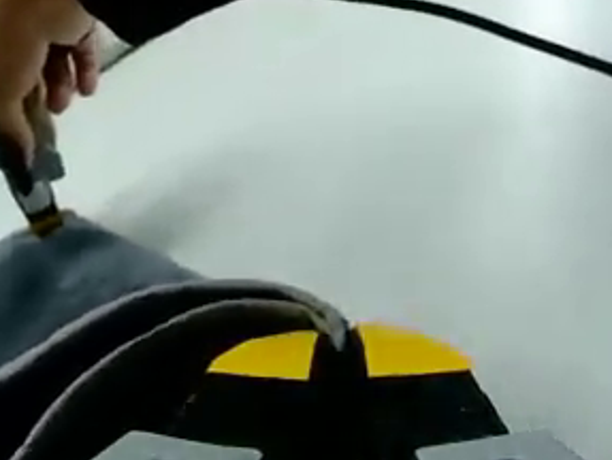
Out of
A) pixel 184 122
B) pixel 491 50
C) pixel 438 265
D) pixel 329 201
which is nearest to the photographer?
pixel 438 265

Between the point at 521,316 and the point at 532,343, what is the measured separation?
12mm

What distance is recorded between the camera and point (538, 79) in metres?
0.237

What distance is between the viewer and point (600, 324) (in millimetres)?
122

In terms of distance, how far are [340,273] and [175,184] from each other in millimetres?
184

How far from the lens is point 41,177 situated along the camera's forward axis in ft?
0.790

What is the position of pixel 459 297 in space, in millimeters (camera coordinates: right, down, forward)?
(55, 26, 159)

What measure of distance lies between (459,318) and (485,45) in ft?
0.780

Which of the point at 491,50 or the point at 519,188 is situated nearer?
the point at 519,188

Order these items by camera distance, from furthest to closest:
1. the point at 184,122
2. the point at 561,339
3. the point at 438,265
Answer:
the point at 184,122
the point at 438,265
the point at 561,339

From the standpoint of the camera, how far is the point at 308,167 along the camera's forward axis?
272mm

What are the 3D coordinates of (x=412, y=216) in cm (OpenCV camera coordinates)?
(4.8, -0.6, 20.2)

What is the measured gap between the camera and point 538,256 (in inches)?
6.06

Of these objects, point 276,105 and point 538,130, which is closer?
point 538,130

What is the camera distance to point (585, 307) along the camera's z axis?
0.129 meters

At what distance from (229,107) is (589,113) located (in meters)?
0.320

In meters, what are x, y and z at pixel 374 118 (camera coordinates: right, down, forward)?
(0.044, -0.072, 0.285)

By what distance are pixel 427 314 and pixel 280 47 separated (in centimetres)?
43.9

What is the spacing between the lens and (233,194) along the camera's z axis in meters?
0.284

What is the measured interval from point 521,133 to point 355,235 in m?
0.101

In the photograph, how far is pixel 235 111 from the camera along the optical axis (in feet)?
1.304

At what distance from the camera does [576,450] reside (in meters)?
0.099

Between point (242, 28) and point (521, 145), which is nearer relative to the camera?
point (521, 145)
